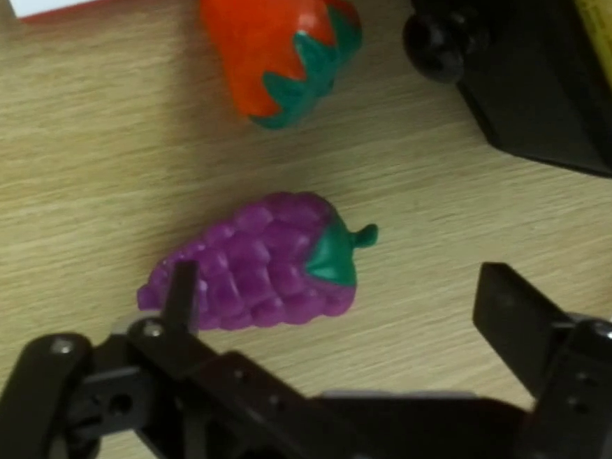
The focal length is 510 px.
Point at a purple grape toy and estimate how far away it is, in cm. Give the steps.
Location: (259, 265)
Edges: (252, 203), (262, 327)
Apparent size = √((262 − 252)² + (327 − 203)²) = 124 px
Physical size ≈ 4.2 cm
Depth = focal length × physical size ÷ apparent size = 510 × 4.2 ÷ 124 = 17.3 cm
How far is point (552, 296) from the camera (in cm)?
23.9
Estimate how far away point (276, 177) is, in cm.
19.4
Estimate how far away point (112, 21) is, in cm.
16.6
